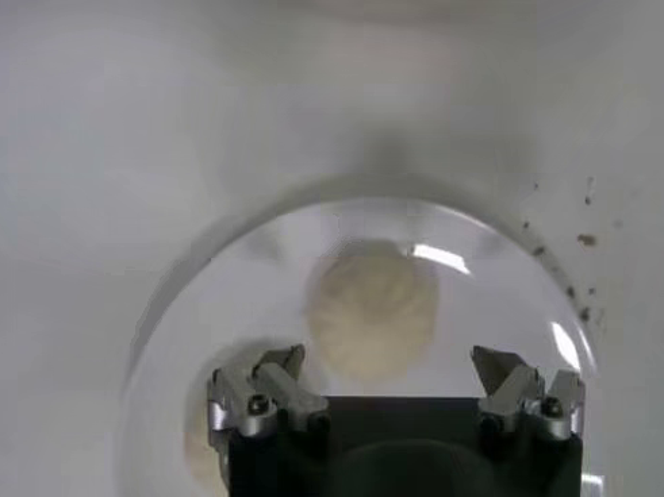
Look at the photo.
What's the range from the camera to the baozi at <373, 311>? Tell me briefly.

The distance between the lens and the baozi at <373, 311> is 28.5 centimetres.

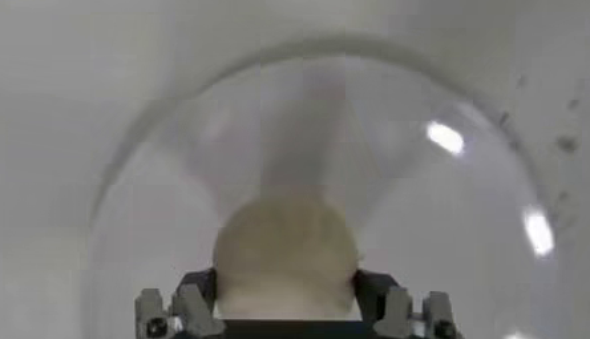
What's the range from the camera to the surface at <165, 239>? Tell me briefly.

The distance between the lens and the surface at <165, 239> is 29.3 centimetres.

